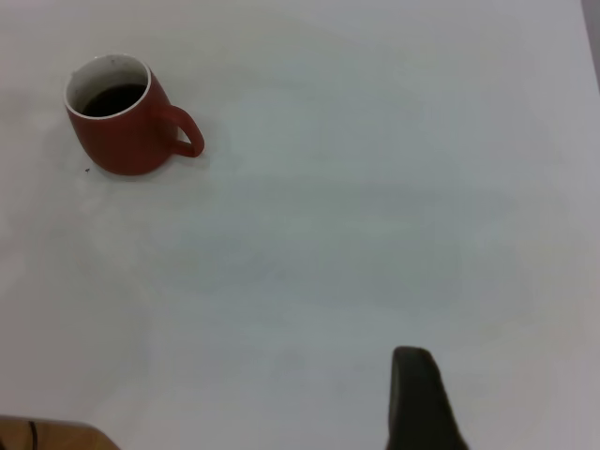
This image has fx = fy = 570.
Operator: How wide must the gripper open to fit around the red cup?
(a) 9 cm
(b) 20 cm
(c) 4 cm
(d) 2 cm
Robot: a
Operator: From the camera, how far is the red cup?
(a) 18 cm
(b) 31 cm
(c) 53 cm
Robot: c
